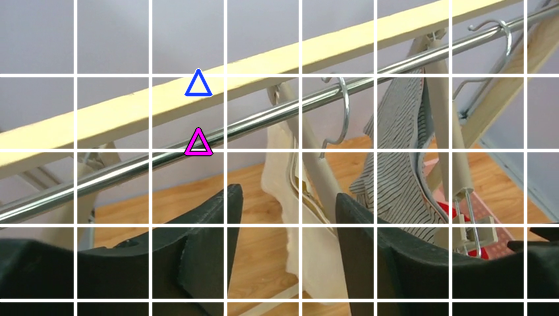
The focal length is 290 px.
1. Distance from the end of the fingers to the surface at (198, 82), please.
6.9 cm
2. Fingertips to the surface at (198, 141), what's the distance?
5.2 cm
